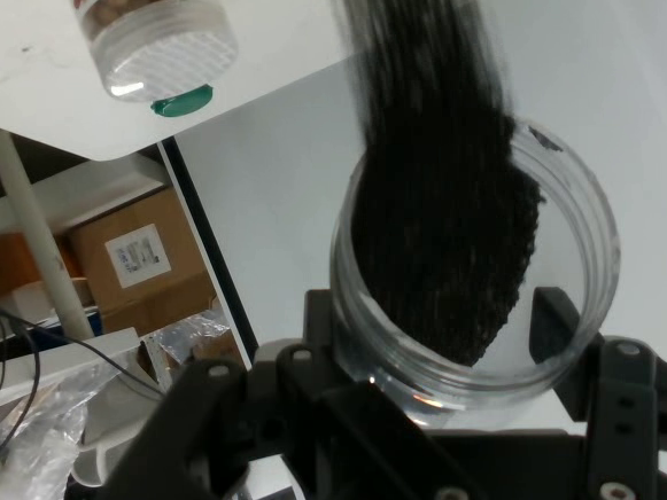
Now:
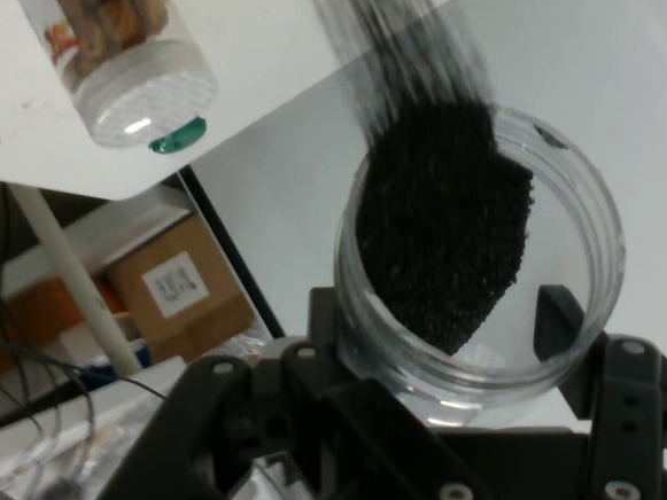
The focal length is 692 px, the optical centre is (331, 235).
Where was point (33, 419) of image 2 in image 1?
out of view
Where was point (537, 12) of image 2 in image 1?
[538, 36]
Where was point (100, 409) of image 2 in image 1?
[46, 371]
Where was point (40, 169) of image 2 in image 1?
[27, 116]
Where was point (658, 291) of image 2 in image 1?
[615, 324]
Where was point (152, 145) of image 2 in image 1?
[155, 105]
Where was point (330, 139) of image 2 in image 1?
[317, 131]
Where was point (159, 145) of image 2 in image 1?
[161, 106]
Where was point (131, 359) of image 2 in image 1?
[84, 324]
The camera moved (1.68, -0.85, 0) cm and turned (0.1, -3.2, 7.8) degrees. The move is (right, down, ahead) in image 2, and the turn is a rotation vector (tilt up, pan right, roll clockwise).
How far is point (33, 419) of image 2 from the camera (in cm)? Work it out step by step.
In image 1: out of view, so can't triangulate
Depth by eye ≈ 78.8 cm
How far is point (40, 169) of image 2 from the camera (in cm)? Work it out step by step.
In image 1: (27, 116)
Lens distortion: small
Corrected for the turn = (27, 116) rotated by (-0.1, 3.2, -7.8) degrees = (59, 159)
Parallax in x = 59 - 40 = 19 px
Pixels from centre = 59 - 331 = -272 px
Depth = (focal length × move right - pixels from centre × move ahead) / parallax = (692 × 1.68 - (-272) × 0) / 19 = (1162.56 - 0) / 19 = 1162.56 / 19 = 61.2 cm
